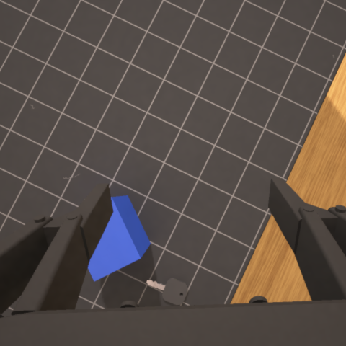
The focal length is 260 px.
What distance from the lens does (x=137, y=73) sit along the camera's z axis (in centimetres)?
34.2

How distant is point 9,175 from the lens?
343mm

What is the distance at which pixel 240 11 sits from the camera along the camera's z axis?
0.339 metres

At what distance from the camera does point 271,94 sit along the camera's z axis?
0.330 m

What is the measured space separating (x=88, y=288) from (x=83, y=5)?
359 mm

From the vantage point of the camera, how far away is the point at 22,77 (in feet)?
1.148

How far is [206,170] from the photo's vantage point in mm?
329

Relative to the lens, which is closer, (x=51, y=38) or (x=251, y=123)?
(x=251, y=123)

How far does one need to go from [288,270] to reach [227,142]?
106.7 centimetres

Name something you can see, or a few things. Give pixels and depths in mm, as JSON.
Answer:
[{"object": "key", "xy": [171, 290], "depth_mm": 320}, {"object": "block", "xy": [119, 240], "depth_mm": 261}]

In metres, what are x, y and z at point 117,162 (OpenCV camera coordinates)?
(-0.068, -0.014, 0.336)

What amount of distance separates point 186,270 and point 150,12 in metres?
0.332

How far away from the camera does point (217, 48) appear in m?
0.338

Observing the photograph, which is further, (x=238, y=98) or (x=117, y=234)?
(x=238, y=98)

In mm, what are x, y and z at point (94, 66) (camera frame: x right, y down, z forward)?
(-99, -137, 346)

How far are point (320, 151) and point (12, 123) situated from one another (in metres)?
1.227

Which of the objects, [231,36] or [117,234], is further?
[231,36]

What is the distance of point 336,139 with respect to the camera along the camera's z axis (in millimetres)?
1186
